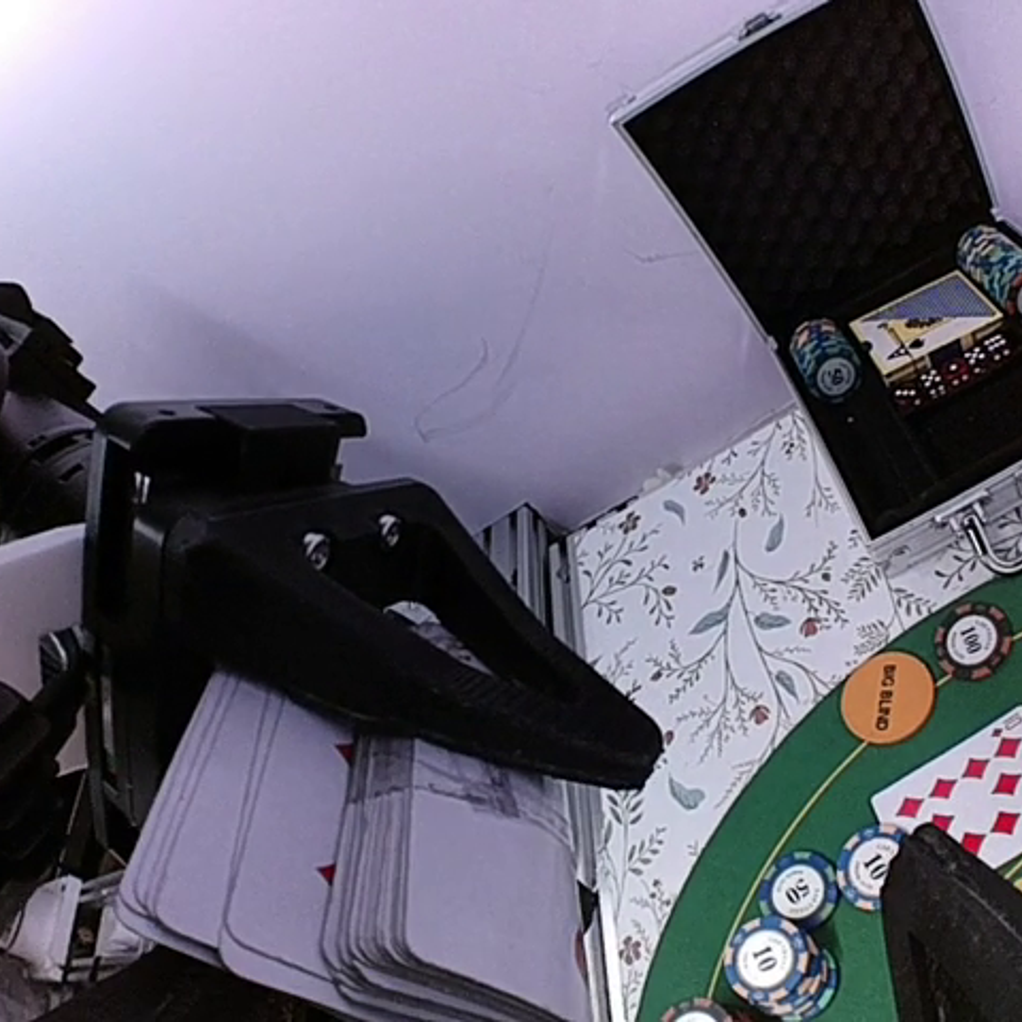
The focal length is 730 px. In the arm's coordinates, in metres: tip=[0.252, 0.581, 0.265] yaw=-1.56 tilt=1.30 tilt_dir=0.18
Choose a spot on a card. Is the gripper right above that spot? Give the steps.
Card: at (1003, 793)
Going straight down, the gripper lands at: (611, 879)
Gap right in the picture ≈ 0.048 m
Gap up in the picture ≈ 0.075 m
Picture right, in the arm's axes = (cos(yaw), sin(yaw)) = (cos(-1.56), sin(-1.56)) = (0.011, -1.000)
Picture up, in the arm's axes = (-sin(yaw), cos(yaw)) = (1.000, 0.011)
Move = gap right × picture right + gap up × picture up = 0.048 × (0.011, -1.000) + 0.075 × (1.000, 0.011) = (0.076, -0.047) m
New position = tip + move = (0.252, 0.581) + (0.076, -0.047) = (0.328, 0.534) m
Length of the move = √(0.076² + (-0.047)²) = 0.089 m
Lined up (within 0.02 m)? 0.089 ≥ 0.02, so no
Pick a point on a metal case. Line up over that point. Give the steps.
Metal case: at (814, 150)
Going straight down, the gripper lands at: (611, 879)
Gap right in the picture ≈ 0.106 m
Gap up in the picture ≈ 0.410 m
Picture right, in the arm's axes = (cos(yaw), sin(yaw)) = (cos(-1.56), sin(-1.56)) = (0.011, -1.000)
Picture up, in the arm's axes = (-sin(yaw), cos(yaw)) = (1.000, 0.011)
Move = gap right × picture right + gap up × picture up = 0.106 × (0.011, -1.000) + 0.410 × (1.000, 0.011) = (0.411, -0.101) m
New position = tip + move = (0.252, 0.581) + (0.411, -0.101) = (0.663, 0.480) m
Length of the move = √(0.411² + (-0.101)²) = 0.423 m
Lined up before moving (within 0.02 m)? 0.423 ≥ 0.02, so no
